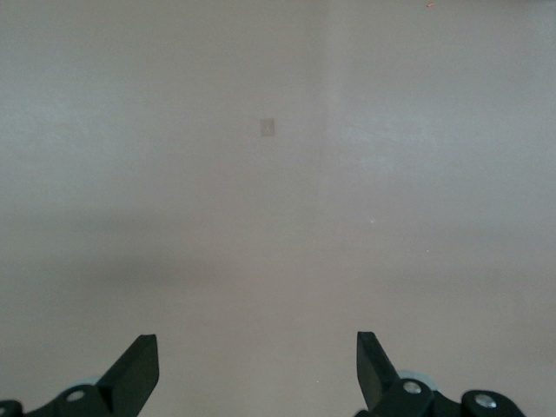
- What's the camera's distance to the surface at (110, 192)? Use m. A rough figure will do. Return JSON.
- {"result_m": 0.56}
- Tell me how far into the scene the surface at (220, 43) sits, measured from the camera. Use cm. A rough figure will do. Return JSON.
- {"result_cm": 54}
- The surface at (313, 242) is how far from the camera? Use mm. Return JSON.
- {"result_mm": 595}
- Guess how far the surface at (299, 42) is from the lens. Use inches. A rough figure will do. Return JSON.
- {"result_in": 22}
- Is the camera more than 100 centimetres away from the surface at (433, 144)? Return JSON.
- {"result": false}
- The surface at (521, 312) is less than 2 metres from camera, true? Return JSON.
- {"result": true}
